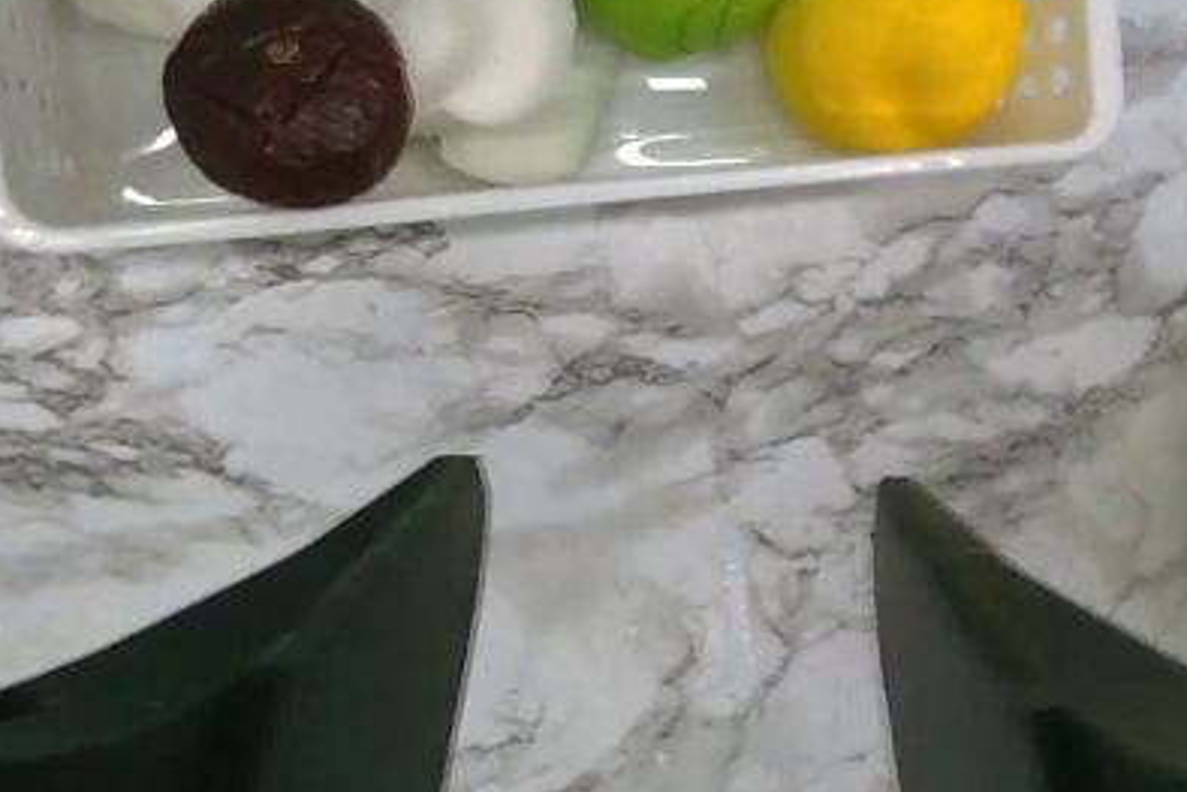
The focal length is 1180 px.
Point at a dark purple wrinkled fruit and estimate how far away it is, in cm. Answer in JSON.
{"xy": [284, 85], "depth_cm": 24.6}
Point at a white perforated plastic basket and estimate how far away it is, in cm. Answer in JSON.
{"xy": [91, 152], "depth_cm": 32.3}
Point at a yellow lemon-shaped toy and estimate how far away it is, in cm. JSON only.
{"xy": [896, 37], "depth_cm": 33.3}
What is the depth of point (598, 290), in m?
0.377
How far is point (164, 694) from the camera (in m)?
0.076
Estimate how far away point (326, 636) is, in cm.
9.1
